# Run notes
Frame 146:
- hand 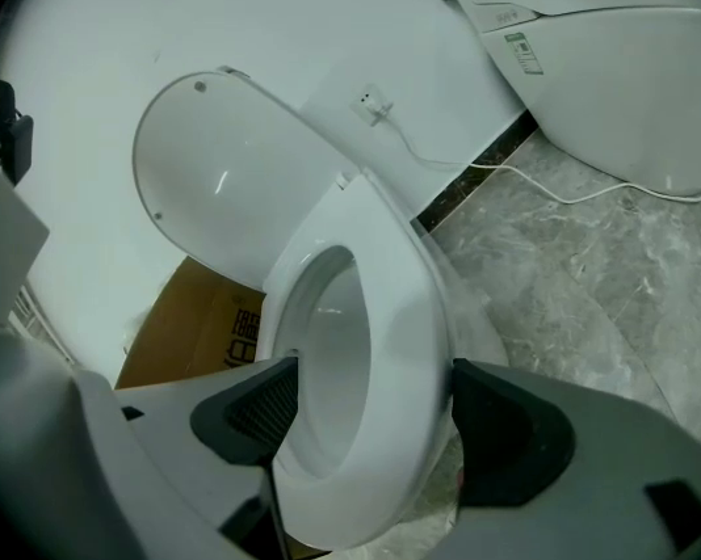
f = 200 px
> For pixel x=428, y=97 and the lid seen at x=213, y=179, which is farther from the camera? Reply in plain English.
Ranking pixel x=428, y=97 and the lid seen at x=213, y=179 by depth, the farther comes out as pixel x=428, y=97.
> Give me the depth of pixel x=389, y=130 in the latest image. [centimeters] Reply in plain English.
Along the camera's viewing axis, pixel x=389, y=130 in the latest image is 44.1 cm out.
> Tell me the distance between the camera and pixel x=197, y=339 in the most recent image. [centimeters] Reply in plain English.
The camera's distance to pixel x=197, y=339 in the most recent image comes out to 37.7 cm.
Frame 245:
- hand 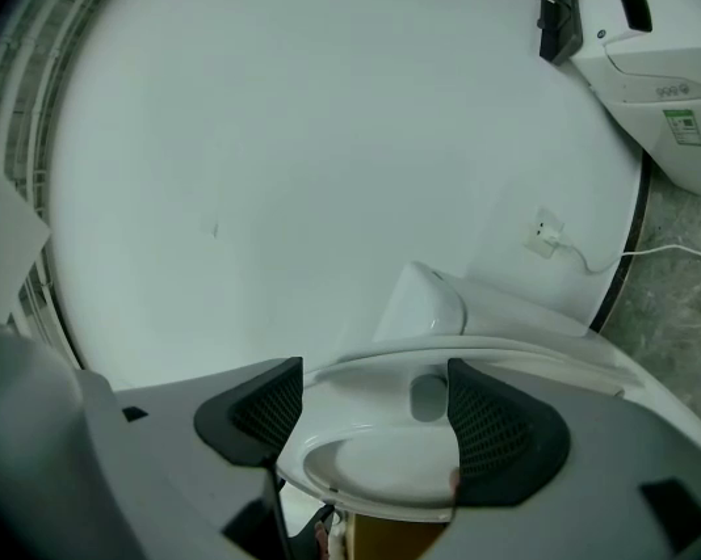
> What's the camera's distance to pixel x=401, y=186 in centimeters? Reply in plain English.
Pixel x=401, y=186 lies at roughly 27.5 cm from the camera.
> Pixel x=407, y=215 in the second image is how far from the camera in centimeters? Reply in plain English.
Pixel x=407, y=215 in the second image sits 28.8 cm from the camera.
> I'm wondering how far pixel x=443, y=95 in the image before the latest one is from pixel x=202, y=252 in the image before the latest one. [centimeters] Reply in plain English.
Measured in 3D, the distance from pixel x=202, y=252 in the image before the latest one to pixel x=443, y=95 in the image before the latest one is 71.7 cm.
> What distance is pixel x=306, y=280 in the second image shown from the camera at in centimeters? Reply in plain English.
Seen from the camera, pixel x=306, y=280 in the second image shown lies at a depth of 34.0 cm.
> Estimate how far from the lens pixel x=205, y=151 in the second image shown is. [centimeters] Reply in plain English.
Relative to the camera, pixel x=205, y=151 in the second image shown sits at a depth of 27.9 cm.
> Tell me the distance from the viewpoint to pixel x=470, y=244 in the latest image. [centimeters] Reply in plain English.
Pixel x=470, y=244 in the latest image has a depth from the camera of 29.2 cm.
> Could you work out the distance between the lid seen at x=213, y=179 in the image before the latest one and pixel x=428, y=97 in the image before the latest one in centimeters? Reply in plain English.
Measured point to point, the lid seen at x=213, y=179 in the image before the latest one and pixel x=428, y=97 in the image before the latest one are 55.0 cm apart.
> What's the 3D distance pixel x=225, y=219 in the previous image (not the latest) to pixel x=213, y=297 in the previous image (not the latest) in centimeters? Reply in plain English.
The 3D distance between pixel x=225, y=219 in the previous image (not the latest) and pixel x=213, y=297 in the previous image (not the latest) comes to 21.9 cm.
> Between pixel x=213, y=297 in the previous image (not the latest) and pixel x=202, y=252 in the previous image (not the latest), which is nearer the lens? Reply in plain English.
In the depth comparison of pixel x=202, y=252 in the previous image (not the latest) and pixel x=213, y=297 in the previous image (not the latest), the closer one is pixel x=202, y=252 in the previous image (not the latest).
